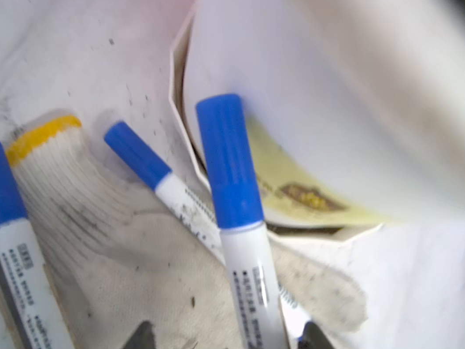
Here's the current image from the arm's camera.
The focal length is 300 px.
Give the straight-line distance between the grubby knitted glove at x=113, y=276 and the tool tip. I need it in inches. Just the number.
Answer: 3
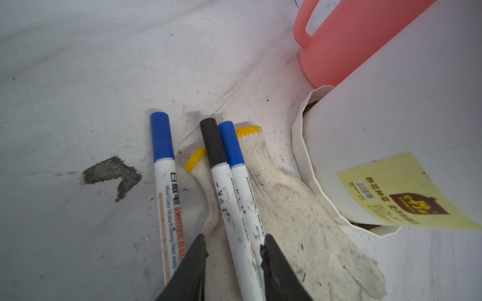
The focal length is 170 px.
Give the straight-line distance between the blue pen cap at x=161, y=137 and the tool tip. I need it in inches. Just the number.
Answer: 3
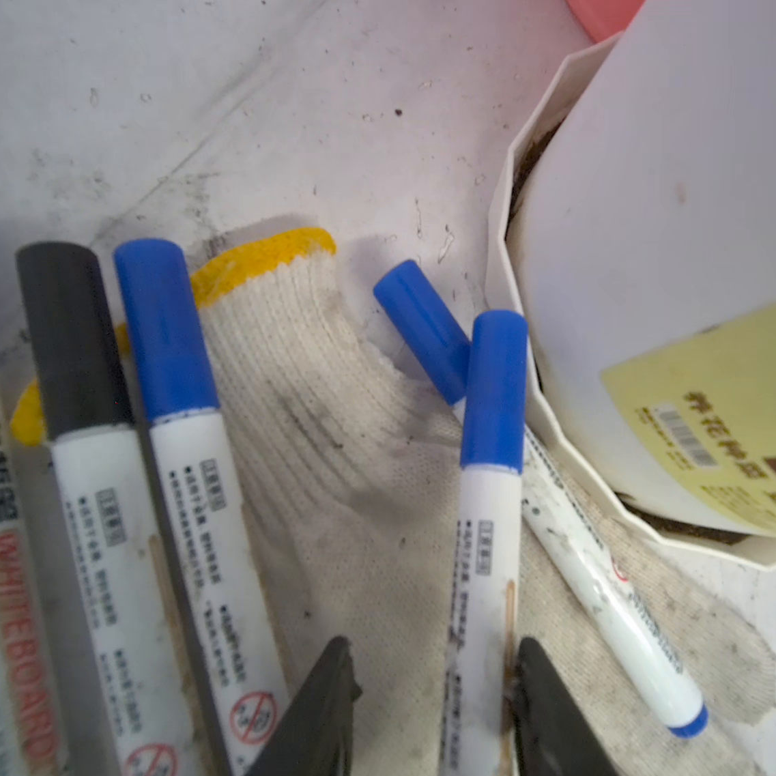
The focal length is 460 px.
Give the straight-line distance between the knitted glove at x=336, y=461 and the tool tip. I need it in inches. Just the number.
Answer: 2
